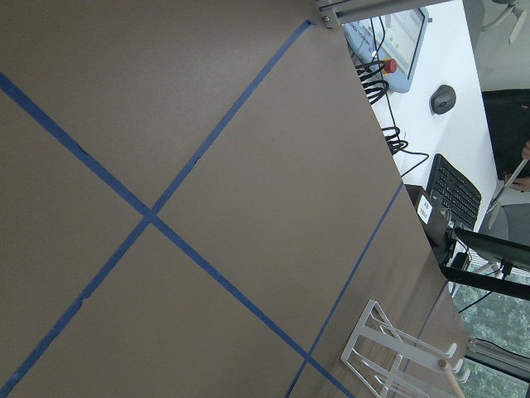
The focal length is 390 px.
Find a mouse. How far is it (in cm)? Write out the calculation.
Location: (444, 97)
Endpoints: (434, 91), (451, 108)
Size in the image = √((451 - 434)² + (108 - 91)²) = 24 px
Physical size ≈ 6.8 cm
Depth = focal length × physical size / size in the image = 390 × 6.8 / 24 = 110.5 cm
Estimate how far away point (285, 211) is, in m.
0.557
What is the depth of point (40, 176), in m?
0.332
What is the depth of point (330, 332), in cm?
68.2
